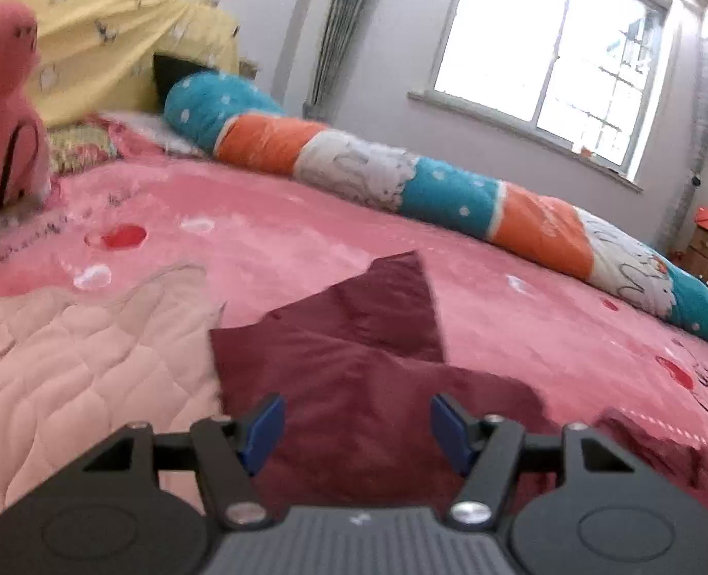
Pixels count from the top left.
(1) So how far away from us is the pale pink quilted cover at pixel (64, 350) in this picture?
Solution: 19cm
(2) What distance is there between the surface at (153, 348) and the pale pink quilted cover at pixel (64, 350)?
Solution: 6cm
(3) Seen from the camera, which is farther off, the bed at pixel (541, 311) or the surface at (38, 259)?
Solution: the bed at pixel (541, 311)
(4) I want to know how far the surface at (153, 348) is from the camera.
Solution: 21cm
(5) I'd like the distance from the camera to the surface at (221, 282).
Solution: 38cm
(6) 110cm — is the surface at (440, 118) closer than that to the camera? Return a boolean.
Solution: false
